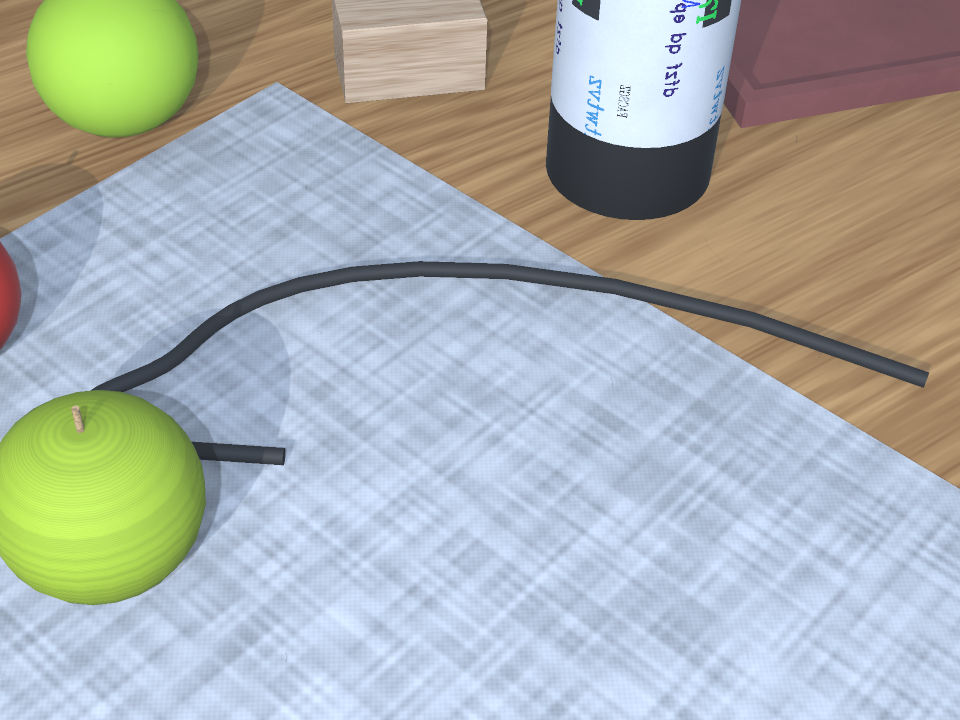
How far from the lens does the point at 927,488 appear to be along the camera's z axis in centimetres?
56.6

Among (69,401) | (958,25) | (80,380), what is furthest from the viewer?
(958,25)

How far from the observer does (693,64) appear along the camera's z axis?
618mm

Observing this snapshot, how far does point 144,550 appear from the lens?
1.593 ft

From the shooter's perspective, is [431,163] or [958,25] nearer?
[431,163]

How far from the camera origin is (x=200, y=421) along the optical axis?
22.83 inches

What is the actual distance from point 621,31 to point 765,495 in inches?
7.59

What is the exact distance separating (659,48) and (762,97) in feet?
0.402

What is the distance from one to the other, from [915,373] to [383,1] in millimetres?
302

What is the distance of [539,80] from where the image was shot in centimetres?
74.4

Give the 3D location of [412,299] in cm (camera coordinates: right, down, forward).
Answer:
(-2.8, -2.5, 63.1)

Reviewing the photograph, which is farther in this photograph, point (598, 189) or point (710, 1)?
point (598, 189)

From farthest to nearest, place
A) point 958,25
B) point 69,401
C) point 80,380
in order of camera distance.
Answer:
point 958,25 > point 80,380 > point 69,401

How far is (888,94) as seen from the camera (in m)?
0.735

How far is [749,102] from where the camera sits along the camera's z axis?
0.711m

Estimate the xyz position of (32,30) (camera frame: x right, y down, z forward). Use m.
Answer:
(-0.197, -0.145, 0.669)

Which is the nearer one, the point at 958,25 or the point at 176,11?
the point at 176,11

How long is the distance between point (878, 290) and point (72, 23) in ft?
1.194

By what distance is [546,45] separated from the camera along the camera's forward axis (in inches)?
30.15

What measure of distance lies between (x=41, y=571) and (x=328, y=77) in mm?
336

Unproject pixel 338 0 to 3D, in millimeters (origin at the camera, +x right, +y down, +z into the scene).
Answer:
(-67, -170, 715)

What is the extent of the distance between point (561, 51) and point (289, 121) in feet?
0.481

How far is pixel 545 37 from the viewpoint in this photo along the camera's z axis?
771mm
